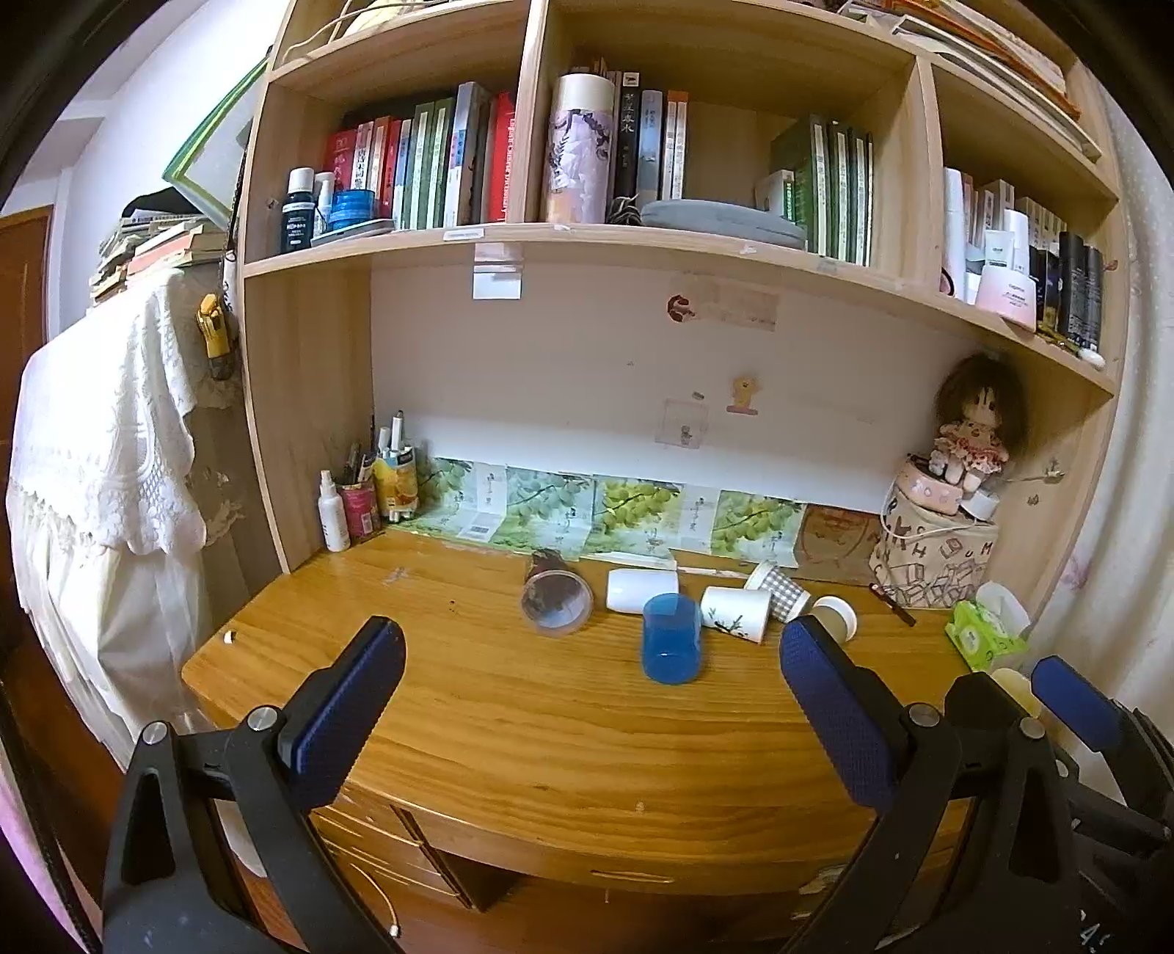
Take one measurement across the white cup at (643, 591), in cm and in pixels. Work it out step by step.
Physical size ~ 8.6 cm
Edges: (607, 589), (674, 593)
Size in pixels = sqrt((674 - 607)**2 + (593 - 589)**2) = 67 px
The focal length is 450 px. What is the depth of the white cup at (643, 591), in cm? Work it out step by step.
Distance = focal length * physical size / size in pixels = 450 * 8.6 / 67 = 57.8 cm
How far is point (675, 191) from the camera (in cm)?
42.6
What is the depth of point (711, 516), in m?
0.74
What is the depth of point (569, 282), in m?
0.63
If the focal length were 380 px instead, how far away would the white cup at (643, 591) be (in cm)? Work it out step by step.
Distance = focal length * physical size / size in pixels = 380 * 8.6 / 67 = 48.8 cm
